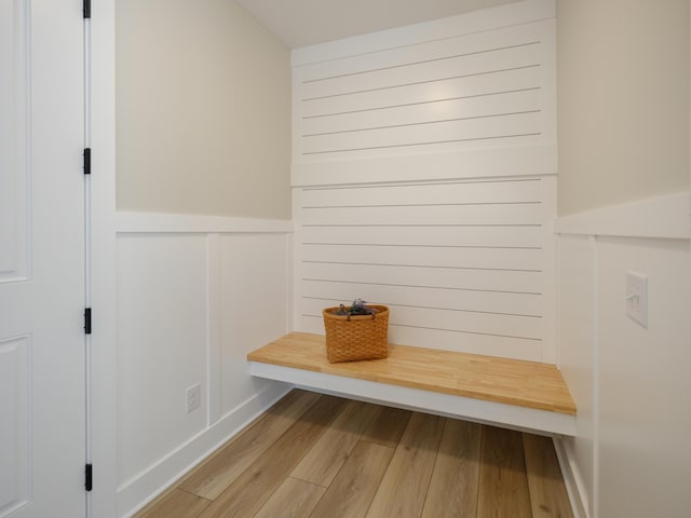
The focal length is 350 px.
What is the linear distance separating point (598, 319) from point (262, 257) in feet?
5.46

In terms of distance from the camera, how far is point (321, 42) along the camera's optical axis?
230 centimetres

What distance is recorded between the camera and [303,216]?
2.41 metres

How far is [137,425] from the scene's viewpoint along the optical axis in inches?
54.8

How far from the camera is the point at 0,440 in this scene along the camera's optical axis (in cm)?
101

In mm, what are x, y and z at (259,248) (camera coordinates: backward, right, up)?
(-2088, -514, 61)

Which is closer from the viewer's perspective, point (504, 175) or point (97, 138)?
point (97, 138)

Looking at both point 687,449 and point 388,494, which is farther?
point 388,494

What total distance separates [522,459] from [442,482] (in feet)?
1.53

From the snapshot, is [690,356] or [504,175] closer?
[690,356]

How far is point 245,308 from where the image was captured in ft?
6.49

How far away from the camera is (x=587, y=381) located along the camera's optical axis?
47.7 inches

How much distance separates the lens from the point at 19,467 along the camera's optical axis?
1.07 m

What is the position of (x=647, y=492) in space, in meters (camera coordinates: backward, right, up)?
(-0.75, 0.65, -0.50)

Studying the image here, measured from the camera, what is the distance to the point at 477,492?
1.48m

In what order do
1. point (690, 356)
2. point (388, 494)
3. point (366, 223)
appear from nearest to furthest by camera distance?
point (690, 356) → point (388, 494) → point (366, 223)

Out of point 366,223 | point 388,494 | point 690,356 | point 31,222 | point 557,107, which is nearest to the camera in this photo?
point 690,356

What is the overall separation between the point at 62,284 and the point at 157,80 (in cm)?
88

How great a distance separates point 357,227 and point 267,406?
127 centimetres

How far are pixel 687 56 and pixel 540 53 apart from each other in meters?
1.48

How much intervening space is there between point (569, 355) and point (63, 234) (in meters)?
2.00

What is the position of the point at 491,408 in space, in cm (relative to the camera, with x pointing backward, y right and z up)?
(-153, 64, -66)

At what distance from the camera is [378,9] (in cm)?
195
